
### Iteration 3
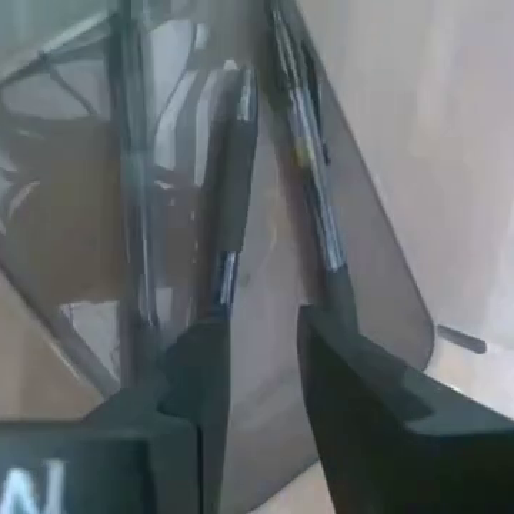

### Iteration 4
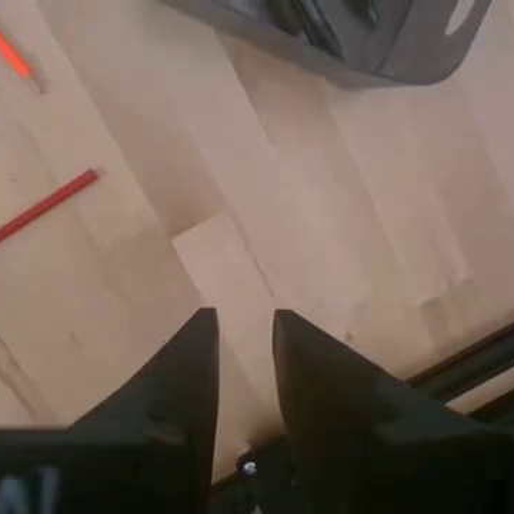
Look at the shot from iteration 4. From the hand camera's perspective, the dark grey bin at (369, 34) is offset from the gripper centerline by 8.6 centimeters up.
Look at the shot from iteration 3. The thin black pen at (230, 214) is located 5.8 centimeters from the end effector's fingertips.
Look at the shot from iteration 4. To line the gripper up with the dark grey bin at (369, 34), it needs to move 9.6 centimeters right.
